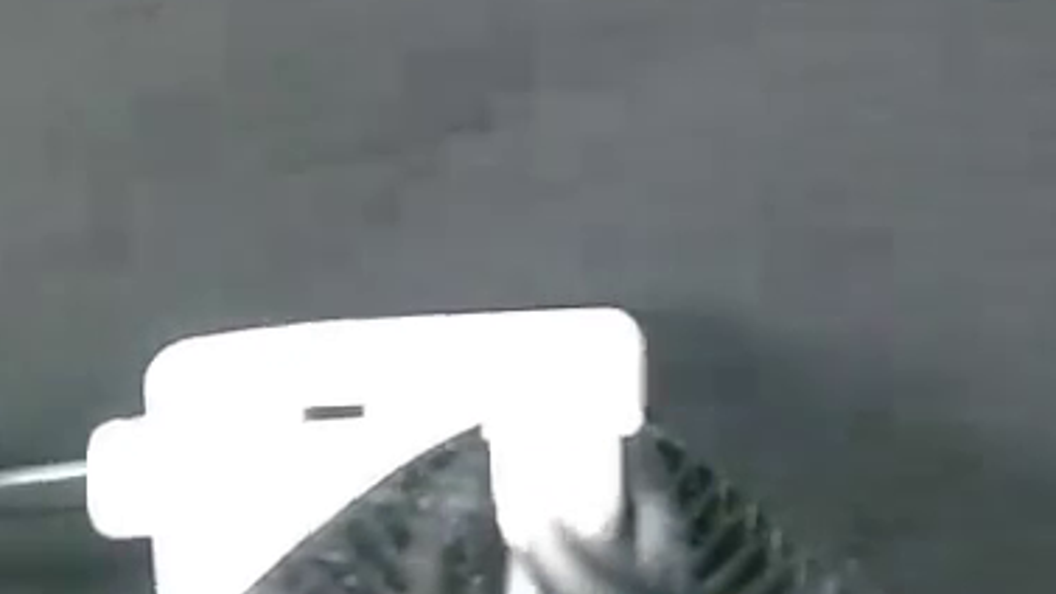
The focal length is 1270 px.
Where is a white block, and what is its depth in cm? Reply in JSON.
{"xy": [379, 427], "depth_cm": 13.1}
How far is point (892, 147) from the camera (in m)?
0.149
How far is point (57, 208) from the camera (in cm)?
15.1
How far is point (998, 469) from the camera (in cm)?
14.8
